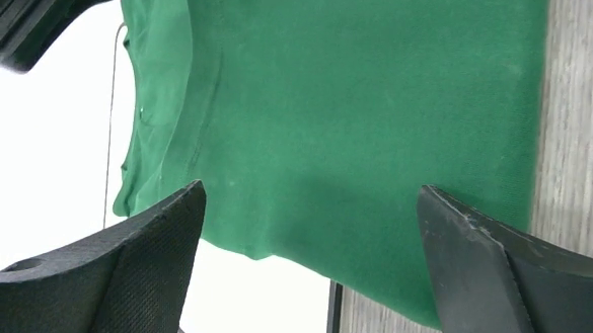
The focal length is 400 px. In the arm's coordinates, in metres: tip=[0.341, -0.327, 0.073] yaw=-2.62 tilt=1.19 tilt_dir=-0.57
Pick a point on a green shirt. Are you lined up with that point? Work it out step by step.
Green shirt: at (365, 90)
Spot straight below the gripper: (383, 188)
Offset right in the picture ≈ -0.010 m
Offset up in the picture ≈ 0.045 m
Picture right, in the arm's axes = (cos(yaw), sin(yaw)) = (cos(-2.62), sin(-2.62)) = (-0.867, -0.498)
Picture up, in the arm's axes = (-sin(yaw), cos(yaw)) = (0.498, -0.867)
Move = offset right × picture right + offset up × picture up = -0.010 × (-0.867, -0.498) + 0.045 × (0.498, -0.867) = (0.031, -0.034) m
New position = tip + move = (0.341, -0.327) + (0.031, -0.034) = (0.372, -0.361) m
Length of the move = √(0.031² + (-0.034)²) = 0.046 m
Lined up (within 0.02 m)? 0.046 ≥ 0.02, so no
